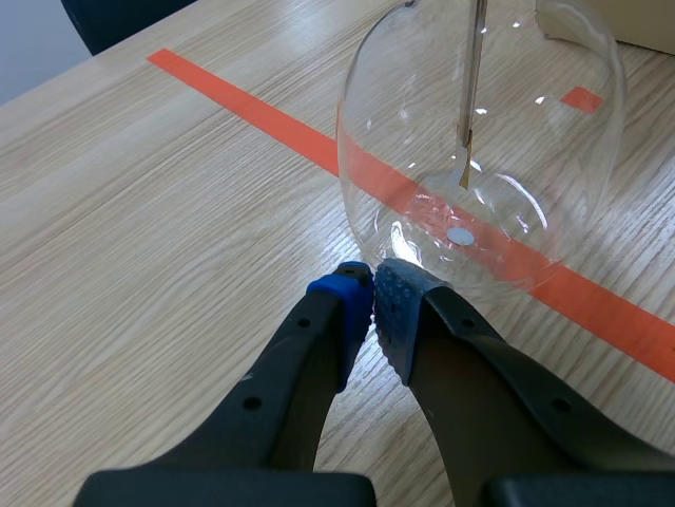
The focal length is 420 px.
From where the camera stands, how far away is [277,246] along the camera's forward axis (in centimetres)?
20.1

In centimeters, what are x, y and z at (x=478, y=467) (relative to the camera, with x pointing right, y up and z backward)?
(2.7, -4.1, -8.2)

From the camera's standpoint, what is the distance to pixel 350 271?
11.7 cm

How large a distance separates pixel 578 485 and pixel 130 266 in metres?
0.217

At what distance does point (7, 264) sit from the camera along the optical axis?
23.3 centimetres

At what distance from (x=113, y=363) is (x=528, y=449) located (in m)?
0.173

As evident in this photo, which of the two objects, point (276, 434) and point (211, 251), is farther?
point (211, 251)

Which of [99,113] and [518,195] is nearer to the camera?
[518,195]

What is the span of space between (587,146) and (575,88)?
49mm

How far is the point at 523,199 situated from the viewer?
0.617ft

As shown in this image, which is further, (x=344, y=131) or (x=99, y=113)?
(x=99, y=113)

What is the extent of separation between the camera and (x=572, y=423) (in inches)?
2.46

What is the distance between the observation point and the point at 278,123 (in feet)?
0.860

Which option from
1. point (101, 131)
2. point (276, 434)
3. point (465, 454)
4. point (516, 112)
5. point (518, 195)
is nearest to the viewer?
point (276, 434)

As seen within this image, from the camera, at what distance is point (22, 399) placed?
178 mm

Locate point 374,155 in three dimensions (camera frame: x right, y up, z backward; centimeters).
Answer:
(1.8, 5.7, -22.4)

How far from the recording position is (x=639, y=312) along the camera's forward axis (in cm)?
14.9

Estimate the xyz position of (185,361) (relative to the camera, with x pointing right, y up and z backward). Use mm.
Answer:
(-66, -42, -174)

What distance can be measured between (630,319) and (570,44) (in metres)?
0.189

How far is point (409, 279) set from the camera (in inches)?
4.21

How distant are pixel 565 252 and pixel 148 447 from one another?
181 mm

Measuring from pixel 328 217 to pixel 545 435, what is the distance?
15.8 centimetres

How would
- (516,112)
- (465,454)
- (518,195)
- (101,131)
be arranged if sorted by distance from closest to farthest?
(465,454) < (518,195) < (516,112) < (101,131)
